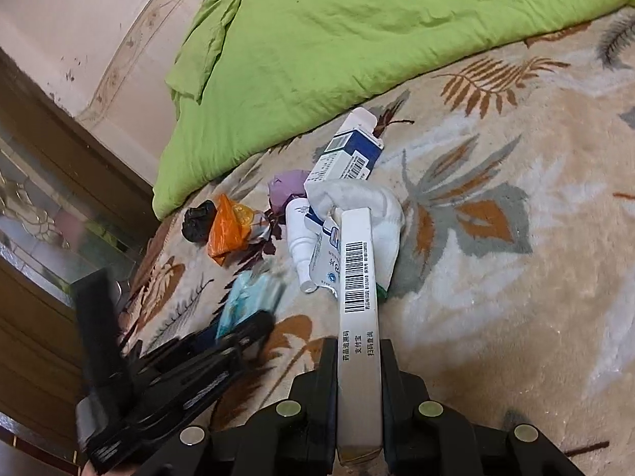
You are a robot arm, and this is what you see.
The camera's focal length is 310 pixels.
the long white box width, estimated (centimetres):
1.4
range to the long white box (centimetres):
11.3
